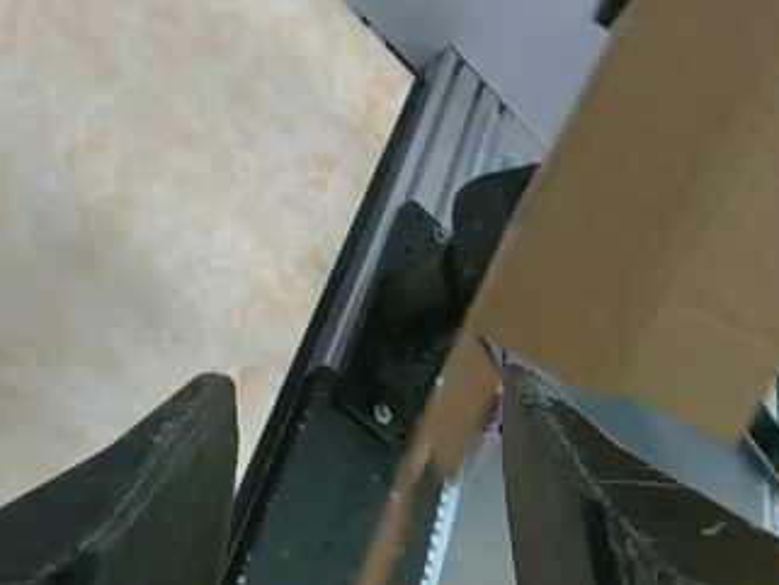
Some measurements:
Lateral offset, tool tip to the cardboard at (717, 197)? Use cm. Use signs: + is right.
5.7
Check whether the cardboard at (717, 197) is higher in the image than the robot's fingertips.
yes
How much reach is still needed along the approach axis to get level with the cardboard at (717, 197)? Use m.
0.028
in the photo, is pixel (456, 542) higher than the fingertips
no
